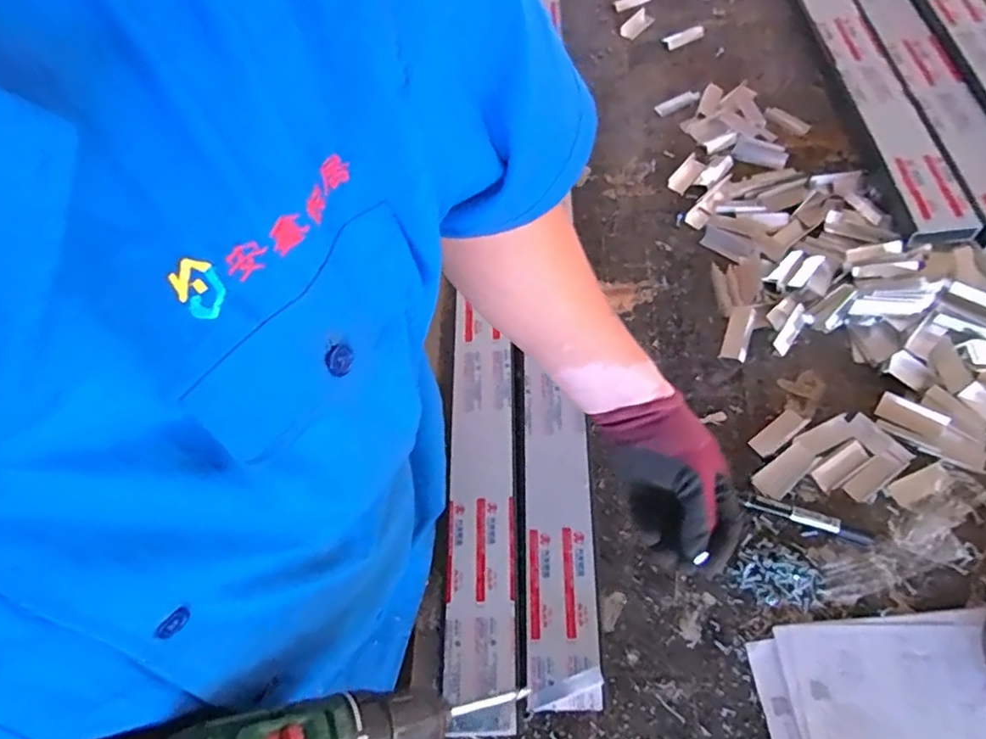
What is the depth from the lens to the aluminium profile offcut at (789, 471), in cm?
66.8
